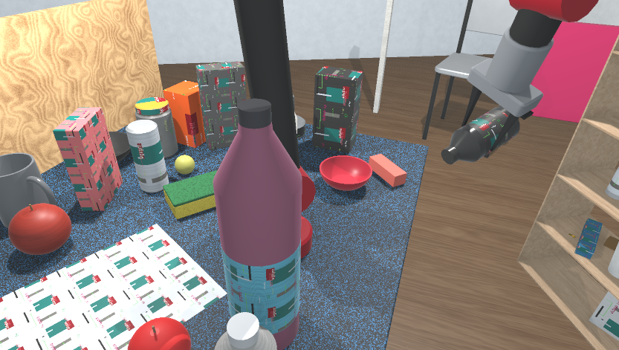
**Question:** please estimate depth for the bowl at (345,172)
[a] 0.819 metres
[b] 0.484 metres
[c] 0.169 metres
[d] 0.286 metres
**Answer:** a

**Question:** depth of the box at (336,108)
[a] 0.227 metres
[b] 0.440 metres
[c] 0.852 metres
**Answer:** c

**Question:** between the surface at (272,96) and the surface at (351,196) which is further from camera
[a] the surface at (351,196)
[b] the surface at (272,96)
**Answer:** a

